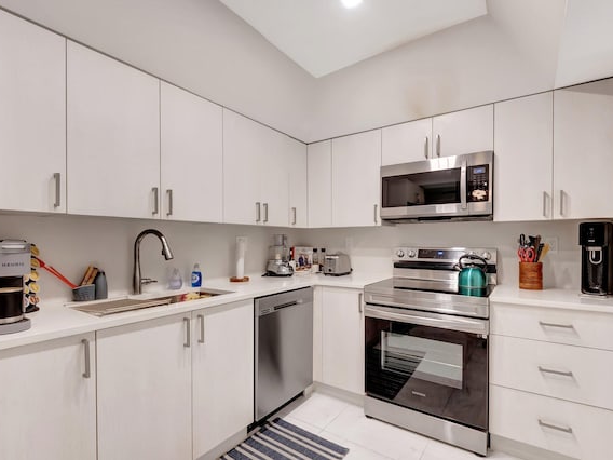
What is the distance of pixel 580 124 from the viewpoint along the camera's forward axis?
176cm

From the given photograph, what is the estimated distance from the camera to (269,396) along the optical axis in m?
2.03

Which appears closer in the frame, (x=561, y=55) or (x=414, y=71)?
(x=561, y=55)

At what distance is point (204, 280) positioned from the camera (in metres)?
2.38

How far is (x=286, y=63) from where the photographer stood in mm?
1920

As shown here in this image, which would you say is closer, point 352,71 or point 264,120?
point 352,71

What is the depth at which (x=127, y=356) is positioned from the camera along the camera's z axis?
1359mm

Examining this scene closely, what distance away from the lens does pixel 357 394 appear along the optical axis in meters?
2.27

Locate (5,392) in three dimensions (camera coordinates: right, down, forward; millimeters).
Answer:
(-992, 537, 1053)

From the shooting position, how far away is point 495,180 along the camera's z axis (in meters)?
2.02

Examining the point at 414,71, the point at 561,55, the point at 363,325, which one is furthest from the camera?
the point at 363,325

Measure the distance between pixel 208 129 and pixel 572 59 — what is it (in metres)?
2.00

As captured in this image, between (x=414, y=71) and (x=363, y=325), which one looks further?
(x=363, y=325)

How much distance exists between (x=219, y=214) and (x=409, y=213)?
136 cm

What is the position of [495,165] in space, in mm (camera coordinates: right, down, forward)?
(1244, -421, 2023)

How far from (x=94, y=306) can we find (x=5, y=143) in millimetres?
867

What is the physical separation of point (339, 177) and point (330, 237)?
64cm

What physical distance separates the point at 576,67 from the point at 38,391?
2.75 metres

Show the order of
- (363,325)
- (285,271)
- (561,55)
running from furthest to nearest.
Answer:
(285,271) → (363,325) → (561,55)

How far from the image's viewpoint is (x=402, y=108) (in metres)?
2.21

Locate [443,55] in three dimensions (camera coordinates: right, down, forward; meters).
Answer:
(0.74, -0.94, 1.68)

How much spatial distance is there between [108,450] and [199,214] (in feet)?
3.97

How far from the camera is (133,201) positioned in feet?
5.36
